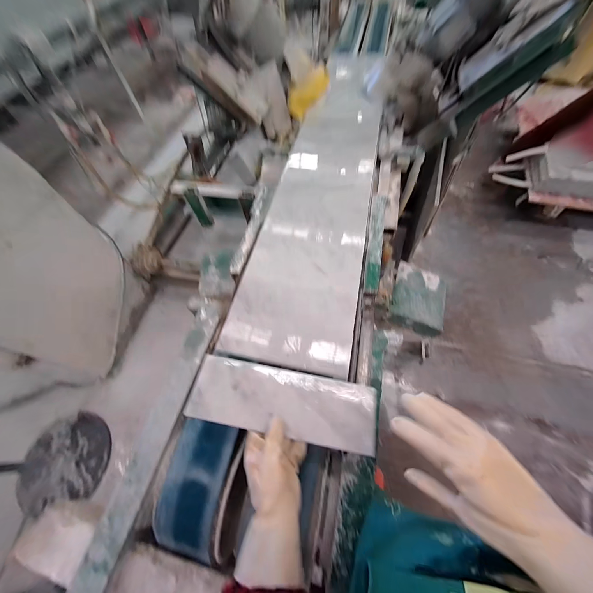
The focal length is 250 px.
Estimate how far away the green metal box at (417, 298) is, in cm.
106.2
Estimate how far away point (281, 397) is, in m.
0.414
